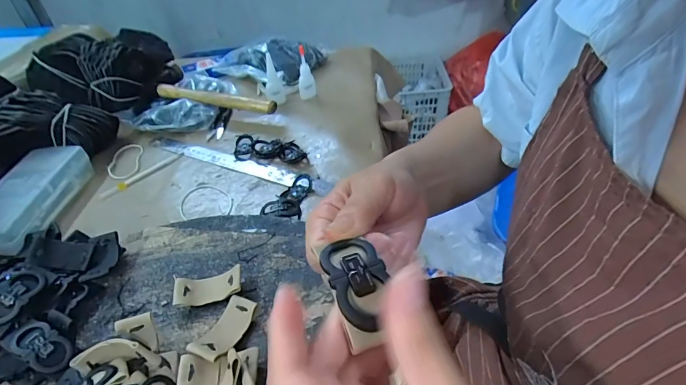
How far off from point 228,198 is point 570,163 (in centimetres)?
36.5

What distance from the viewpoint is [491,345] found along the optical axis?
32.2 cm

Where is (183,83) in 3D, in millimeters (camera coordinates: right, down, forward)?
(-255, -175, 605)

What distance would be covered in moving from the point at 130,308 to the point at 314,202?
0.217m

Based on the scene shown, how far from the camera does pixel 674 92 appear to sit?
0.182 meters

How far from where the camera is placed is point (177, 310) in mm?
332

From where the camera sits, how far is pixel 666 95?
183 millimetres

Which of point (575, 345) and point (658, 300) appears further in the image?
point (575, 345)

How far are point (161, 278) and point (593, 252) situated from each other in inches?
13.75

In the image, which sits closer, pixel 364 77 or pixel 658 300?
pixel 658 300

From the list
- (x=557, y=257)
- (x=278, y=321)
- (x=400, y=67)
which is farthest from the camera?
(x=400, y=67)

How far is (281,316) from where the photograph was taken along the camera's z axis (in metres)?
0.156

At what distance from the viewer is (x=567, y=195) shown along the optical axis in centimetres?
22.8

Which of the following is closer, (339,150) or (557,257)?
(557,257)

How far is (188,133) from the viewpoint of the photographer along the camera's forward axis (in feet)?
1.824

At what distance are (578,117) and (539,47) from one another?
82 millimetres

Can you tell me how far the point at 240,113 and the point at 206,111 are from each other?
5.0cm

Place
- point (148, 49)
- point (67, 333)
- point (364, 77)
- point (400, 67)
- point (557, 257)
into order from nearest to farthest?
point (557, 257) → point (67, 333) → point (148, 49) → point (364, 77) → point (400, 67)

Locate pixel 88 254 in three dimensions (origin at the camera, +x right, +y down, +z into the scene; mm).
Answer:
(-237, 57, 352)

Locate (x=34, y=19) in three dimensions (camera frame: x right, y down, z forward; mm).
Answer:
(-582, -326, 714)

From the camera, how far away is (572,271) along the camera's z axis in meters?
0.219

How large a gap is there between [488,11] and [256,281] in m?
1.410

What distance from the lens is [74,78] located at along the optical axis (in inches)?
21.76
